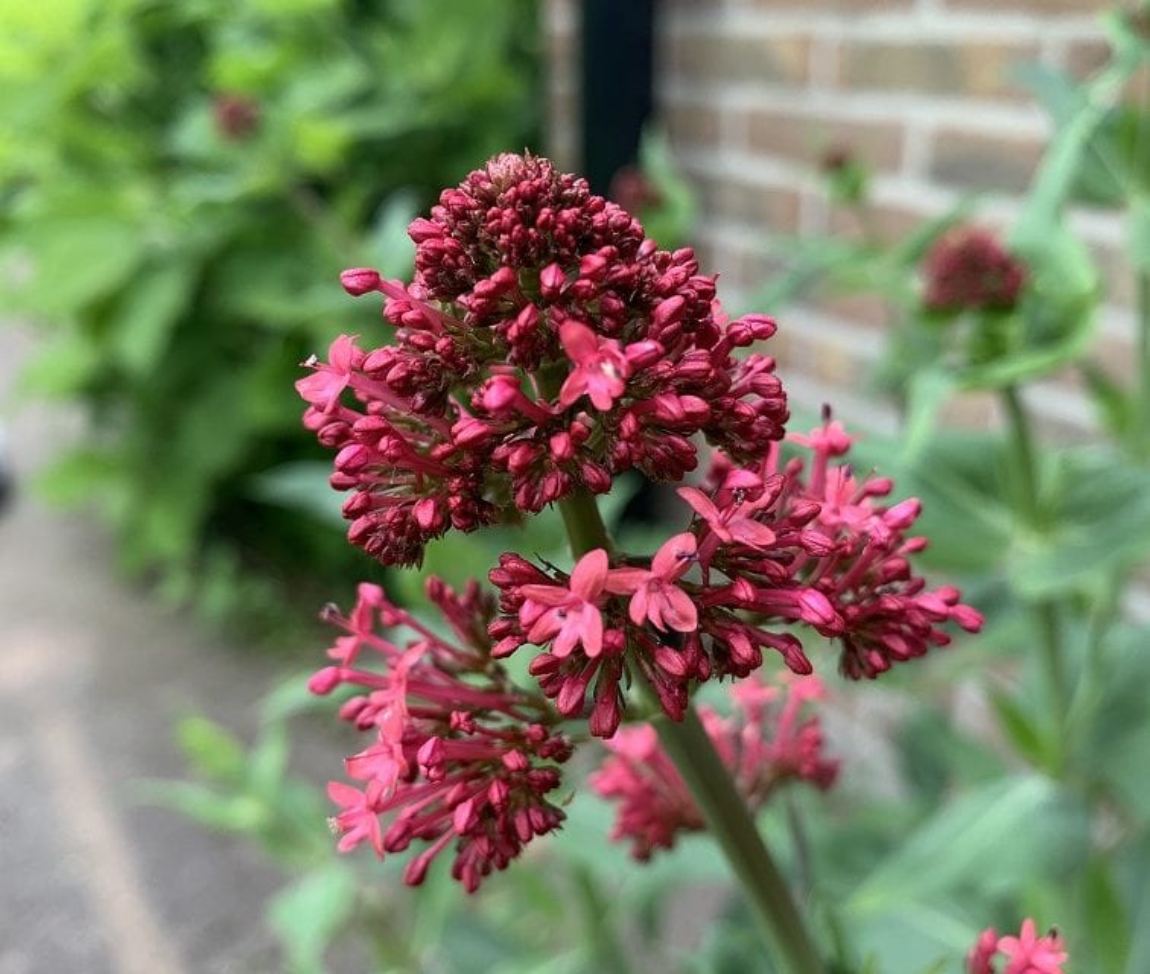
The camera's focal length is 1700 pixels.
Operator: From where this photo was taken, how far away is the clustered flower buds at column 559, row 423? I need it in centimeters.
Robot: 18.8 centimeters.
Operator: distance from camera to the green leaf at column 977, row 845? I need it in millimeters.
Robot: About 274 millimeters from the camera.
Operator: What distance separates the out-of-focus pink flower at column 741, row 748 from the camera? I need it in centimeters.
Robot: Maybe 24.7 centimeters.
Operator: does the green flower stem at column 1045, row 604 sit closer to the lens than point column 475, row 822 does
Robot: no
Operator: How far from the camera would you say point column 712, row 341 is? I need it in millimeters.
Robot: Its depth is about 189 millimeters.
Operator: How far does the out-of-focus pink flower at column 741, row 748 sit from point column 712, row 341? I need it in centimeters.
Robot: I'd say 8.0 centimeters.
